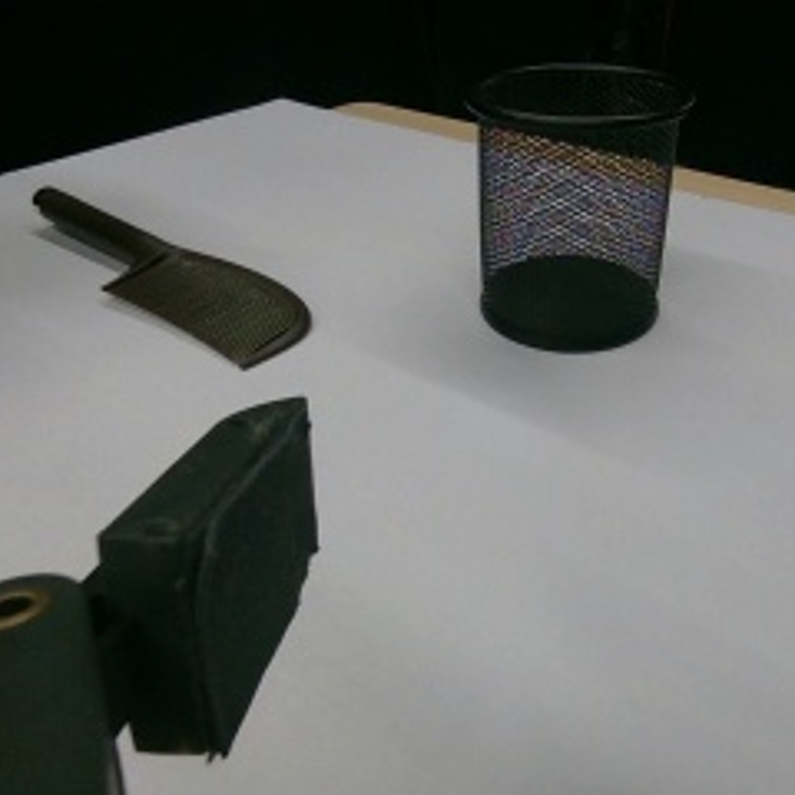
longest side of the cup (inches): 4.9
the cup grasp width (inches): 2.9
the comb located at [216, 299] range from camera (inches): 13.2
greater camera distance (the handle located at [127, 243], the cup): handle
